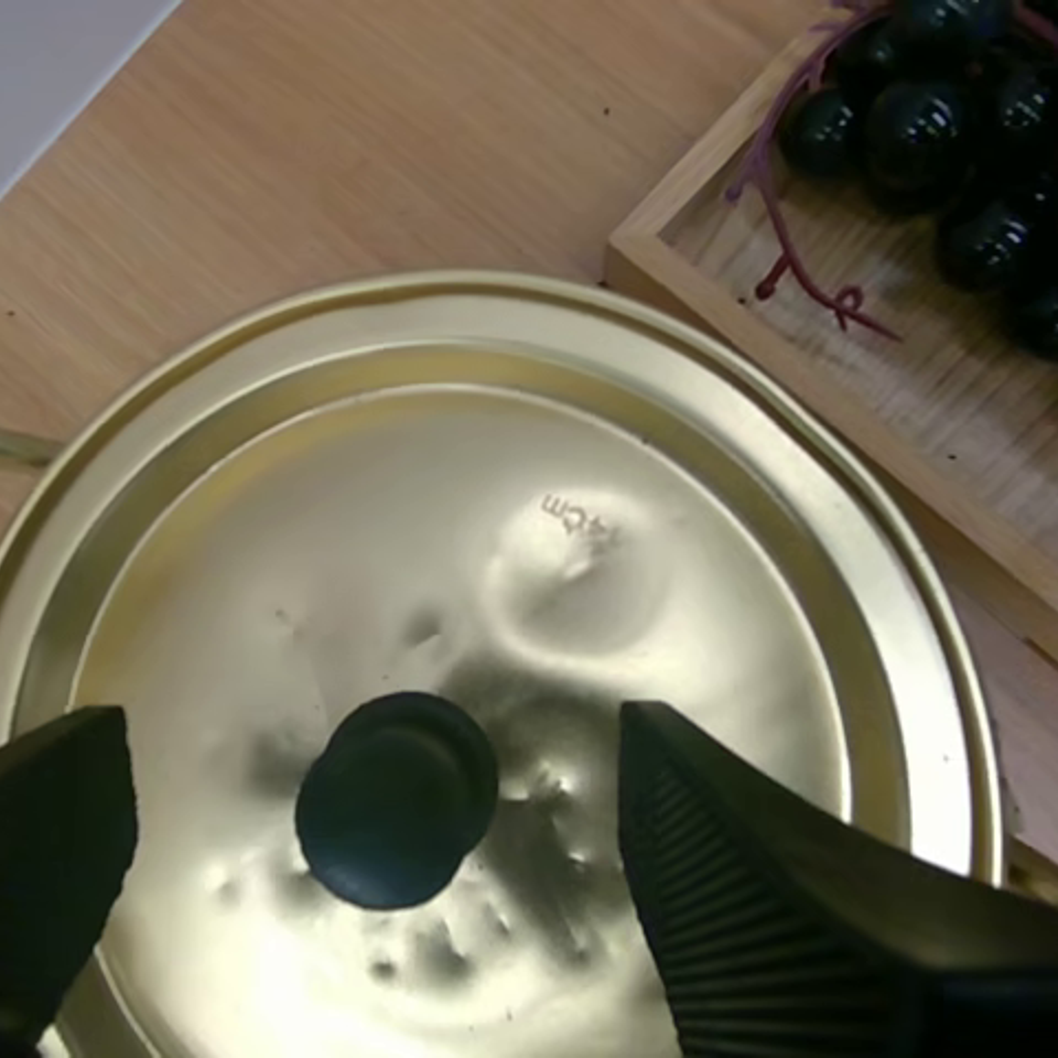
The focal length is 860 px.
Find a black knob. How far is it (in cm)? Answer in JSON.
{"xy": [397, 799], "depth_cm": 11.1}
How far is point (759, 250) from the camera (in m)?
0.20
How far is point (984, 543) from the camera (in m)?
0.18
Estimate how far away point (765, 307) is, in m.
0.20
